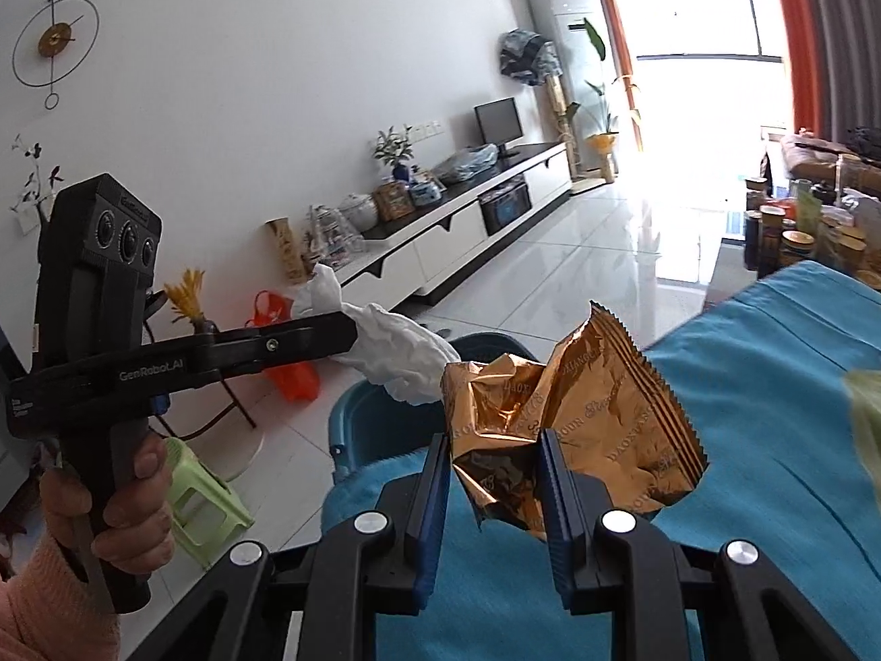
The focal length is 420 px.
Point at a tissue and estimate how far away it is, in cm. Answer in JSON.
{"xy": [400, 349], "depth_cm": 16.9}
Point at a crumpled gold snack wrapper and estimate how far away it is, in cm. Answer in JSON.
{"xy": [569, 409], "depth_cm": 13.6}
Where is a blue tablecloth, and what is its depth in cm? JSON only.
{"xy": [791, 484], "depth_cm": 16.2}
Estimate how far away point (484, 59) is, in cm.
235.6
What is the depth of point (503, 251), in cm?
233.0
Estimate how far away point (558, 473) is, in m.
0.096
